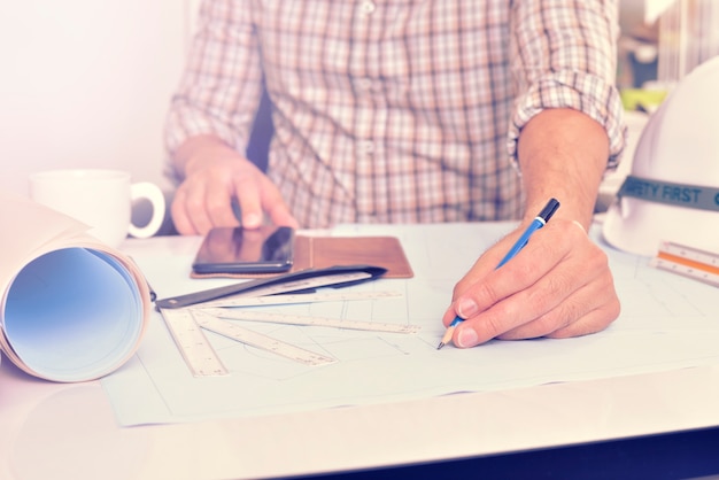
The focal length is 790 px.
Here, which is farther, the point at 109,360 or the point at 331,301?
the point at 331,301

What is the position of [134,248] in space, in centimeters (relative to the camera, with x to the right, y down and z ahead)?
(-27, 1, 94)

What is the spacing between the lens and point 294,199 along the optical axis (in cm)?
140

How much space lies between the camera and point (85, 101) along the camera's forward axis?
1936 mm

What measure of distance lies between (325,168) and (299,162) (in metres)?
0.06

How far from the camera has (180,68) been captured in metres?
2.08

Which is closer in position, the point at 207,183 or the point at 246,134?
the point at 207,183

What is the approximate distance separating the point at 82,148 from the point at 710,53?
1.65 metres

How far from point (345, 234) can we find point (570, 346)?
418 mm

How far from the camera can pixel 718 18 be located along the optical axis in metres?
2.07

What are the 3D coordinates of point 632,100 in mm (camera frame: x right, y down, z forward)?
(742, -379, 2141)

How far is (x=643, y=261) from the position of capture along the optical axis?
0.83m

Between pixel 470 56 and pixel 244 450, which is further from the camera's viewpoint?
pixel 470 56

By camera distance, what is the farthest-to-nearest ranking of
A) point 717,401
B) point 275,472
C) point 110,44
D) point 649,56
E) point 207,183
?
point 649,56 > point 110,44 > point 207,183 > point 717,401 > point 275,472

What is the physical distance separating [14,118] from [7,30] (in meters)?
0.20

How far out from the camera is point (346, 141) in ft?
4.30

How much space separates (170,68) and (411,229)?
1.27 meters

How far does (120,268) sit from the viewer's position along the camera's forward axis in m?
0.54

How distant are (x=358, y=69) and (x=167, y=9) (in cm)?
99

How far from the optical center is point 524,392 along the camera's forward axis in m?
0.50

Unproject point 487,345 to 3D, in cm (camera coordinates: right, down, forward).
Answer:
(10, 8, 59)

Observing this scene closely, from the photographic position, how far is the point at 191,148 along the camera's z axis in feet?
4.19

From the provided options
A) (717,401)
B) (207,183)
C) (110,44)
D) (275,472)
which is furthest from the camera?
(110,44)
